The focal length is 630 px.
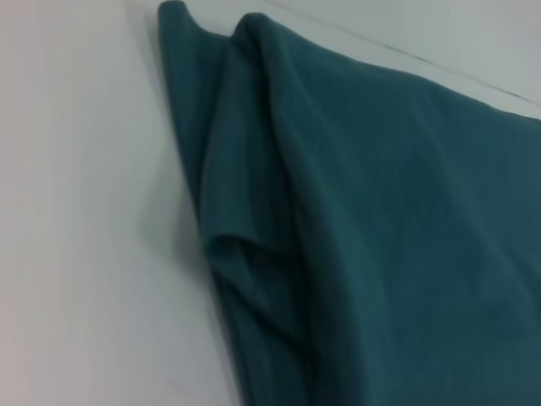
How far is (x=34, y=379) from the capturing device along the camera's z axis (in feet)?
0.602

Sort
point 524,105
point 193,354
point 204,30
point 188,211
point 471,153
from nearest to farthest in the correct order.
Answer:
point 193,354 < point 188,211 < point 204,30 < point 471,153 < point 524,105

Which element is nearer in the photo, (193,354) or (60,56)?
(193,354)

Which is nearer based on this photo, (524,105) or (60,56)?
(60,56)

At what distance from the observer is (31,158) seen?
22.3 centimetres

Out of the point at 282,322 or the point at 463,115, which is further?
the point at 463,115

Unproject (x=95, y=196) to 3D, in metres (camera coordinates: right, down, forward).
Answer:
(-0.064, -0.002, 0.231)

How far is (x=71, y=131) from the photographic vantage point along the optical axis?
24.1cm

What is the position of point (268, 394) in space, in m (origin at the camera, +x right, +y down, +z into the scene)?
(-0.001, 0.069, 0.228)

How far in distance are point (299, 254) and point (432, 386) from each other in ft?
0.253

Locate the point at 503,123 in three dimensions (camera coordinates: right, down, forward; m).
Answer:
(0.171, -0.058, 0.472)

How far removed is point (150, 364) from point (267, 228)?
78 millimetres

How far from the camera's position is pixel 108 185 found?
0.776 feet

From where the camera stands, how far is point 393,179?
0.330 m

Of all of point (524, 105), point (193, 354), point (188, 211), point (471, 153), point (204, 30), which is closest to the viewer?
point (193, 354)

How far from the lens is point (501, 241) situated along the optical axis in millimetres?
354

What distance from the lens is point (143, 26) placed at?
0.982 ft

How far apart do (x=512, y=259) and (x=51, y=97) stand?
0.811ft

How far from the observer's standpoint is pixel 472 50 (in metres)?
0.529

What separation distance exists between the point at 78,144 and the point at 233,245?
0.071 metres

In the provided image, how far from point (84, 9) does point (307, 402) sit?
19.3cm

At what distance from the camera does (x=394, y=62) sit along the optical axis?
1.424 ft

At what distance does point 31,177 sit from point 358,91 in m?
0.199
